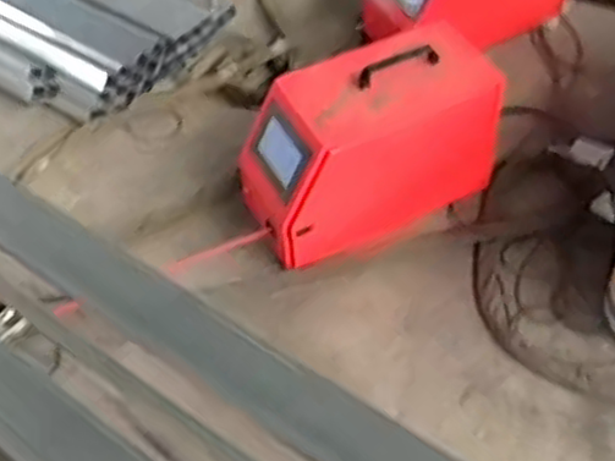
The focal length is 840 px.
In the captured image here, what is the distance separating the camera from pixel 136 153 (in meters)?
2.19

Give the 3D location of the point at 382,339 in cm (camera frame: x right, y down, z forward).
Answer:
(15.5, 22.7, 175.9)

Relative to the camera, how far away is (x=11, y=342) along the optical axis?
87.5cm

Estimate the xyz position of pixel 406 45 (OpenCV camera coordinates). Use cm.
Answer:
(21.7, -40.5, 185.1)

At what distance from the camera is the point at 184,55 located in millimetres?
2395

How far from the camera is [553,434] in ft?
5.46

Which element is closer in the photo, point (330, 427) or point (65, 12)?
point (330, 427)

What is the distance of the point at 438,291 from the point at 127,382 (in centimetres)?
109.4

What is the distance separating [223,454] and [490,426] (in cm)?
100.7

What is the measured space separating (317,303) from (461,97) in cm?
56.7

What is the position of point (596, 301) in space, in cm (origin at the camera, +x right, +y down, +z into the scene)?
(64.6, 15.9, 189.6)

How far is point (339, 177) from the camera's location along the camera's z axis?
5.979 feet

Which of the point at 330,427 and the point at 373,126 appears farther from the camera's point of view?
the point at 373,126

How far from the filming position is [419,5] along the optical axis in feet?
7.68

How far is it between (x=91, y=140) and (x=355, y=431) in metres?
1.48

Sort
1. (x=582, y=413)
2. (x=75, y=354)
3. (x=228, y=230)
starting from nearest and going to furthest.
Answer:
(x=75, y=354), (x=582, y=413), (x=228, y=230)

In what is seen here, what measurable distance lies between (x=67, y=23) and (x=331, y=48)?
2.514 feet

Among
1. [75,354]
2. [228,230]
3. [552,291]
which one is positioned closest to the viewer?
[75,354]

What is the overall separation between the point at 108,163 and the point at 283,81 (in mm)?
580

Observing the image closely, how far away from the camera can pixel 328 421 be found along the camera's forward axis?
93.6 centimetres

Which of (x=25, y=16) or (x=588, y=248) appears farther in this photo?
(x=25, y=16)

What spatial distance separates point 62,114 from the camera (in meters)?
2.25

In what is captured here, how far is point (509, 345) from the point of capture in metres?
1.78
